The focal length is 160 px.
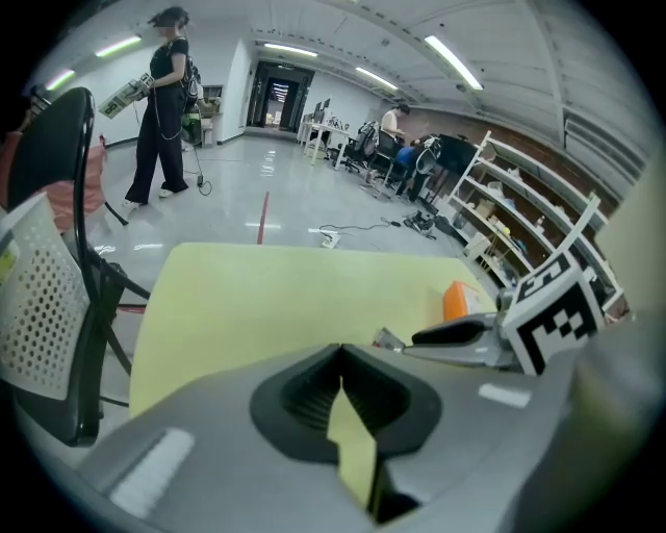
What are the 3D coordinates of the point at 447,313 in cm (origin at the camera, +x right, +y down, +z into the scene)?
(26.6, 11.5, 32.7)

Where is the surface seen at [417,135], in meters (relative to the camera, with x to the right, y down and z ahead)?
(2.216, -3.642, 3.330)

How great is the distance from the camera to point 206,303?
7.49 inches

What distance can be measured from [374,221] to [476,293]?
54.87 inches

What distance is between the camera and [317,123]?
88.71 inches

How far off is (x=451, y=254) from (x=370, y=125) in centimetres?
287.3

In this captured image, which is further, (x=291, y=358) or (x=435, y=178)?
(x=435, y=178)

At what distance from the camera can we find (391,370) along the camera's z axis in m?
0.067

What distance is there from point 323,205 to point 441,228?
6.818ft

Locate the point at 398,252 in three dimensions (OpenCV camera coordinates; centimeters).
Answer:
(52.6, -12.3, 132.3)

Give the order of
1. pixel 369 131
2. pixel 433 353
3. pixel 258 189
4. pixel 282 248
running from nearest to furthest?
pixel 433 353, pixel 282 248, pixel 258 189, pixel 369 131

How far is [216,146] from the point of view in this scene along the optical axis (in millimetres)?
2205

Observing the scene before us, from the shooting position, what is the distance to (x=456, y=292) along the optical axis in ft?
1.095

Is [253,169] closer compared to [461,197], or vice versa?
[253,169]

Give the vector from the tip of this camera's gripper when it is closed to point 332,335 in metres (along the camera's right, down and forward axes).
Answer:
(-0.017, 0.053, 0.118)

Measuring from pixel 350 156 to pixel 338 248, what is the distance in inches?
118.03

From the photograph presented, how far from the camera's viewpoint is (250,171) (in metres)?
1.629

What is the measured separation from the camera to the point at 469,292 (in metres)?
0.324

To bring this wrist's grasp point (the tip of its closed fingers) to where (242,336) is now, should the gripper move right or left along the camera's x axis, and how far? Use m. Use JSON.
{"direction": "left", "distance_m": 0.137}

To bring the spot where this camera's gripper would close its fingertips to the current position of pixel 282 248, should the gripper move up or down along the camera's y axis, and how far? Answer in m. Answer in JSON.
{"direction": "up", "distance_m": 0.092}

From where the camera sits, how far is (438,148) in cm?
211.4

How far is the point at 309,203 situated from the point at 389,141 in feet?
6.047

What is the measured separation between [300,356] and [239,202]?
1429 mm

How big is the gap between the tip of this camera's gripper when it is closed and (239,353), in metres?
0.158

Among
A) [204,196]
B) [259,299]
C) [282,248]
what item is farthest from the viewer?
[204,196]

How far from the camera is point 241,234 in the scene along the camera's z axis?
0.889m

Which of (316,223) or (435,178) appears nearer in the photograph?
(316,223)
